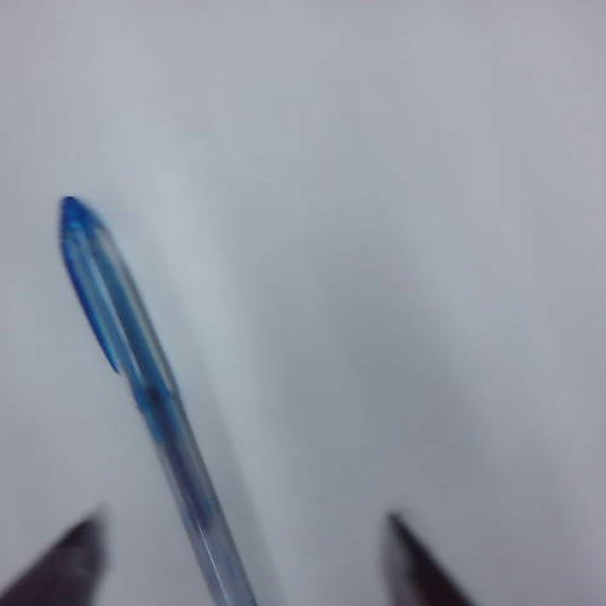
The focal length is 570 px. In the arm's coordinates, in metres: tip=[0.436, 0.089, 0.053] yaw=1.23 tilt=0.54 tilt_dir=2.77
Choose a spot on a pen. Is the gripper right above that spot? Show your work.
Pen: pixel (97, 270)
Going straight down, the gripper lands at: (258, 411)
Offset right in the image ~ -0.051 m
Offset up in the image ~ 0.045 m
Image right, in the arm's axes = (cos(yaw), sin(yaw)) = (cos(1.23), sin(1.23)) = (0.334, 0.942)
Image up, in the arm's axes = (-sin(yaw), cos(yaw)) = (-0.942, 0.334)
Move = offset right * image right + offset up * image up = -0.051 * (0.334, 0.942) + 0.045 * (-0.942, 0.334) = (-0.059, -0.033) m
Goal = tip + move = (0.436, 0.089) + (-0.059, -0.033) = (0.377, 0.056) m
Length of the move = sqrt((-0.059)**2 + (-0.033)**2) = 0.068 m
Lined up (within 0.02 m)? 0.068 >= 0.02, so no
